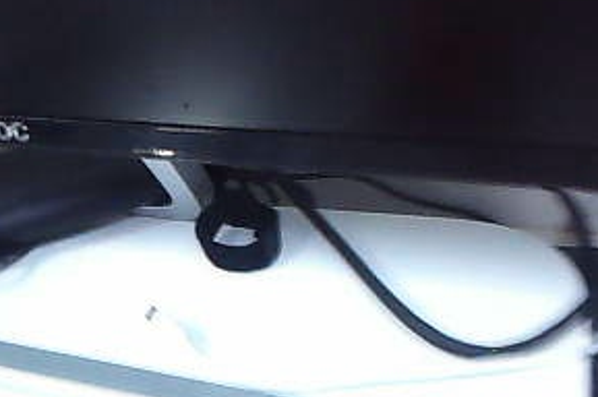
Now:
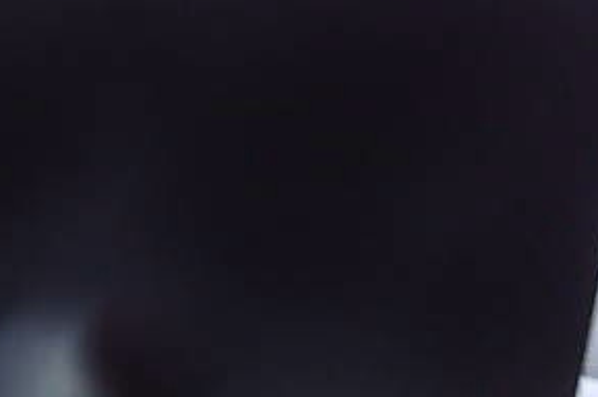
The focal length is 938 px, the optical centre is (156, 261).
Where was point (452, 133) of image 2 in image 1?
out of view
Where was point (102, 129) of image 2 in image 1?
out of view
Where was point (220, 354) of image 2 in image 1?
out of view
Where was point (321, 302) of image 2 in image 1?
out of view
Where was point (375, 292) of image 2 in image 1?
out of view
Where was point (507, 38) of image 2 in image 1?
out of view
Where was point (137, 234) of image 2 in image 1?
out of view
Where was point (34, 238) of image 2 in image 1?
out of view
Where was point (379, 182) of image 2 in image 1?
out of view
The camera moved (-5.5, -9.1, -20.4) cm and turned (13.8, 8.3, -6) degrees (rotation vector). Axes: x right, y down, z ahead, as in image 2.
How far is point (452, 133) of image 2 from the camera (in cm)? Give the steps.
Match in image 1: out of view, so can't triangulate
Depth ≈ 42.5 cm
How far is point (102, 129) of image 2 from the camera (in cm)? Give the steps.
Match in image 1: out of view, so can't triangulate
Depth ≈ 47.7 cm
